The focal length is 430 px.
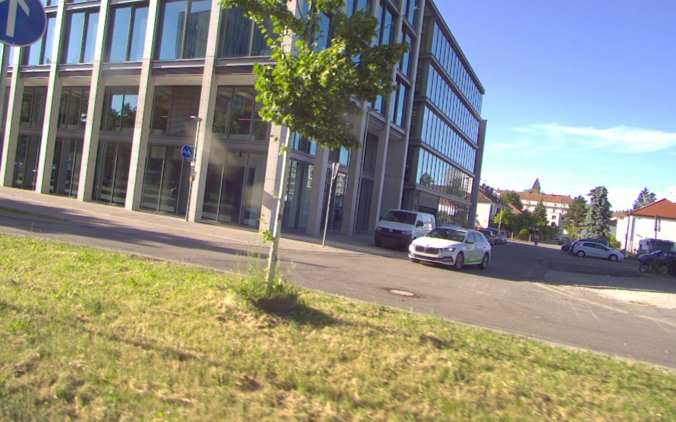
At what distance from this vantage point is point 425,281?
37.3 ft

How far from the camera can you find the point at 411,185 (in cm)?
3584

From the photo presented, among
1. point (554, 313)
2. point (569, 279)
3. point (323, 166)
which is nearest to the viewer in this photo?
point (554, 313)

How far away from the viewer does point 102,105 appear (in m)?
23.1

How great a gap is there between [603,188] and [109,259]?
274 ft

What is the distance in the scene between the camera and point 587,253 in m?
42.6

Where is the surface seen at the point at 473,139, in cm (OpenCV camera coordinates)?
(1643, -842, 5404)

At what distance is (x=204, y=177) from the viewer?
20028 millimetres

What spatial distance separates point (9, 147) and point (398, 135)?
25.3 m

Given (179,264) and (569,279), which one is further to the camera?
(569,279)

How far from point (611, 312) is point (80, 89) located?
29322mm

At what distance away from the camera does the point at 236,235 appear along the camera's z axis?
16.8 m

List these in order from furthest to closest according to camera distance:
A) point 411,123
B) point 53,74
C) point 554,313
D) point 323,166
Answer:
point 411,123
point 53,74
point 323,166
point 554,313

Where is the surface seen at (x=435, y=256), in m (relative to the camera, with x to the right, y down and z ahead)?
(3.29, 1.50, 15.14)

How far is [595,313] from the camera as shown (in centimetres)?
1013

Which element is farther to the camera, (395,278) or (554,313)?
(395,278)

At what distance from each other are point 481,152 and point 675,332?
5224 cm

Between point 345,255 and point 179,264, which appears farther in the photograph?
point 345,255

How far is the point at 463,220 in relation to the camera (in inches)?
2129

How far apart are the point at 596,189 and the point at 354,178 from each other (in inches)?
2587

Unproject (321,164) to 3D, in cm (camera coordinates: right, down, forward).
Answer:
(-84, -222, 2163)

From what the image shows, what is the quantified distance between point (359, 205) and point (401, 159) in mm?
4671

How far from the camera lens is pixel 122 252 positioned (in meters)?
8.28
